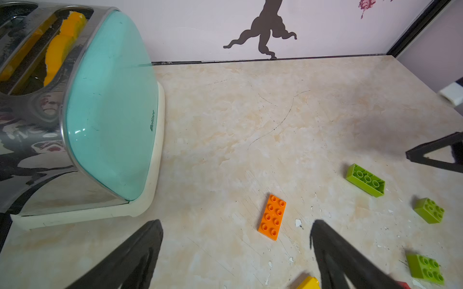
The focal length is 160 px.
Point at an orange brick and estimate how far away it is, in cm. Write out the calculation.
Position in the image: (270, 223)
Edges: (263, 214), (281, 220)
Apparent span = √((281 − 263)² + (220 − 214)²) = 19 px
Real span ≈ 3.4 cm
Distance from the camera = focal length × real span / apparent span = 160 × 3.4 / 19 = 28.6 cm
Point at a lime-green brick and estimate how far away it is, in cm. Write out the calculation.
Position in the image: (359, 176)
Edges: (361, 188), (371, 172)
Apparent span = √((371 − 361)² + (188 − 172)²) = 19 px
Real span ≈ 3.8 cm
Distance from the camera = focal length × real span / apparent span = 160 × 3.8 / 19 = 32.0 cm
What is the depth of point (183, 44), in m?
0.470
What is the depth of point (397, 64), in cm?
62.4
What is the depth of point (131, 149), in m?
0.219
